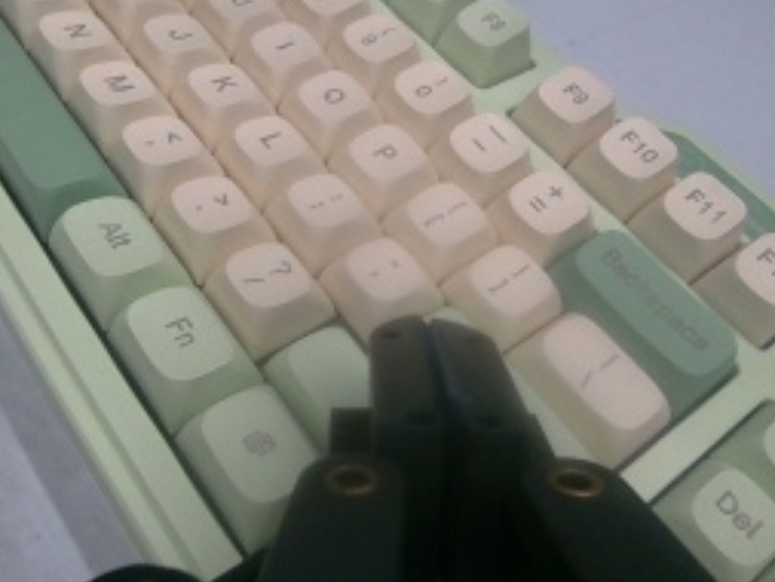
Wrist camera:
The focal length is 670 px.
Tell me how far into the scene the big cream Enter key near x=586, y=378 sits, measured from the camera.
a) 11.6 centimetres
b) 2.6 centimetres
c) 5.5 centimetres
a
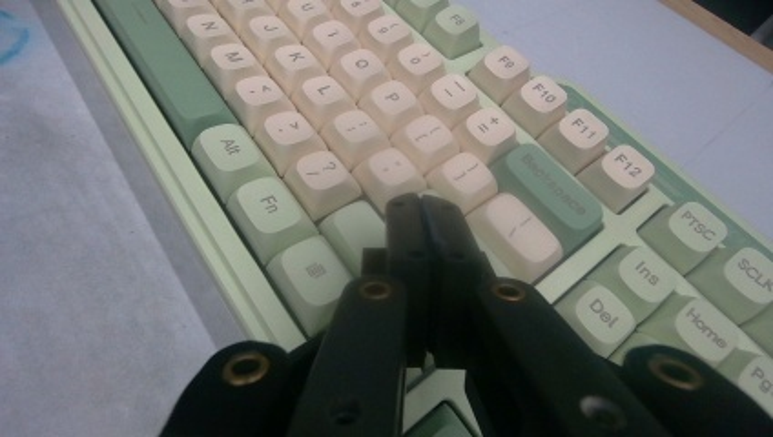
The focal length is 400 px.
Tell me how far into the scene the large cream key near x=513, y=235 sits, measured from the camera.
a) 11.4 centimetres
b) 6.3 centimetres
a
